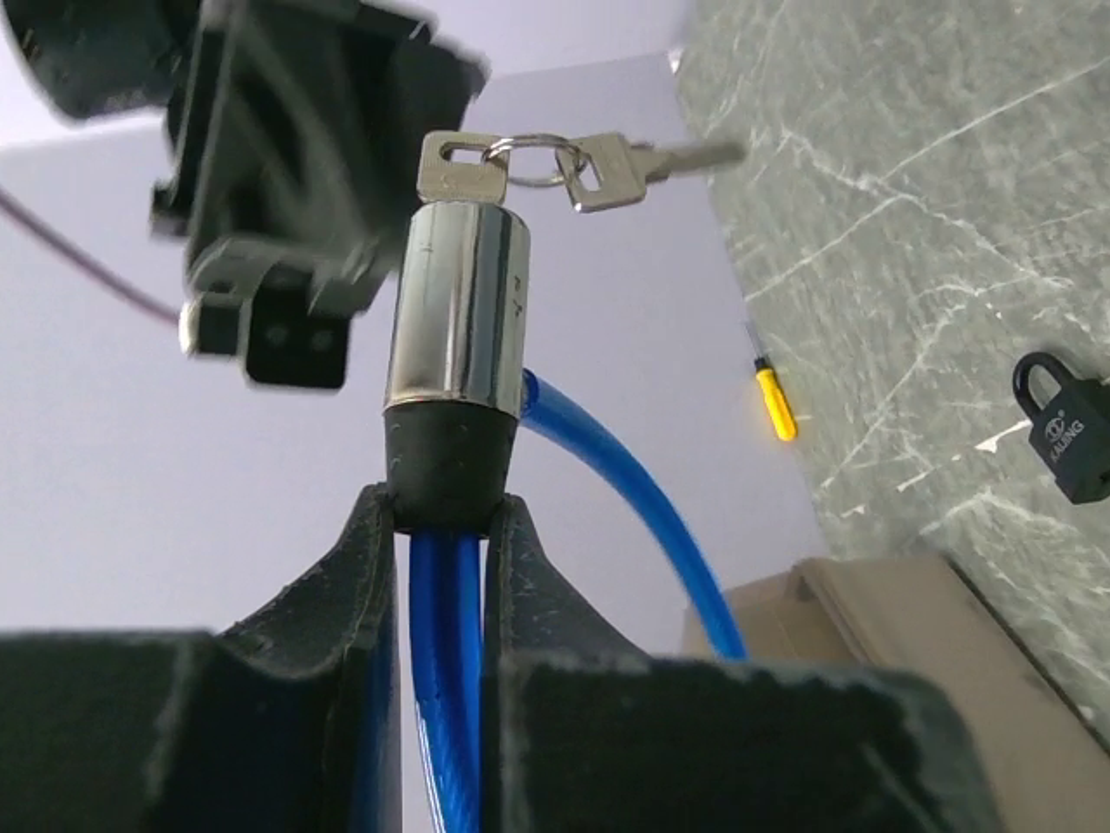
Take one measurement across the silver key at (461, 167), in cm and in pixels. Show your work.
True size ≈ 1.9 cm
Endpoints: (418, 166), (507, 169)
Size in the image = √((507 − 418)² + (169 − 166)²) = 89 px
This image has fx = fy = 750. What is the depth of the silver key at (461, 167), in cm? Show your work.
Depth = focal length × true size / size in the image = 750 × 1.9 / 89 = 16.0 cm
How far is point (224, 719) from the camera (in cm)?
3.7
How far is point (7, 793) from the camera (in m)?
0.030
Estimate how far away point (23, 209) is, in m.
0.906
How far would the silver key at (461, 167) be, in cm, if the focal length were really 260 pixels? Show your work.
Depth = focal length × true size / size in the image = 260 × 1.9 / 89 = 5.6 cm
